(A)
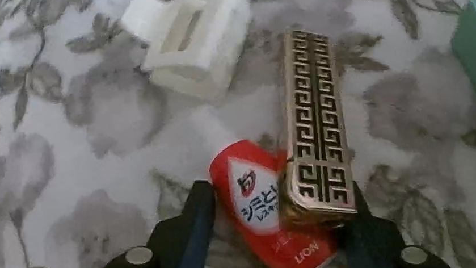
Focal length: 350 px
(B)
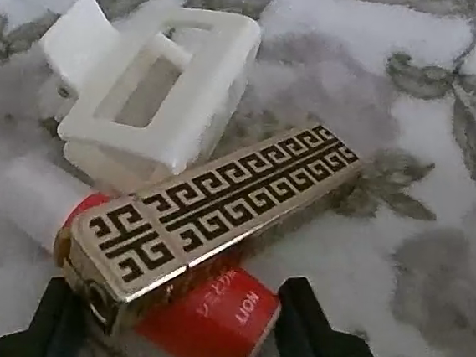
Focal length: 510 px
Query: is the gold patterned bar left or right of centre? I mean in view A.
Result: Right.
